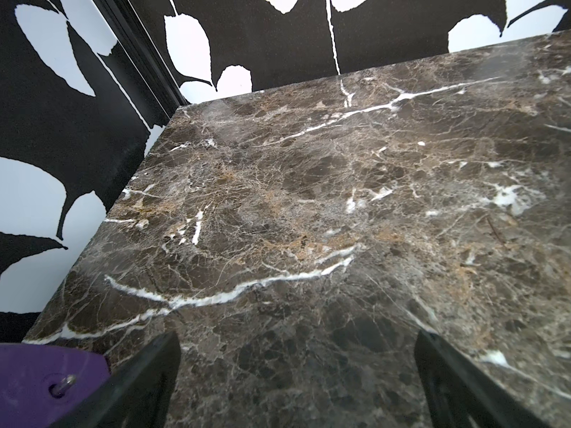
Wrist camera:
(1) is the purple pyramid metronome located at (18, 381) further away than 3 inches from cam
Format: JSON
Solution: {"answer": true}
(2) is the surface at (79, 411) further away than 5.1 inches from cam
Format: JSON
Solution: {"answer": false}
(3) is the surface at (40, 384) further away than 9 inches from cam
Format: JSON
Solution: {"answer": false}
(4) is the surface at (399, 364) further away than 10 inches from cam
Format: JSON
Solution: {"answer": false}
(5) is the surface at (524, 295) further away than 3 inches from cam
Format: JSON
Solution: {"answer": true}
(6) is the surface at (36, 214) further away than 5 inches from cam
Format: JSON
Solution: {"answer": true}
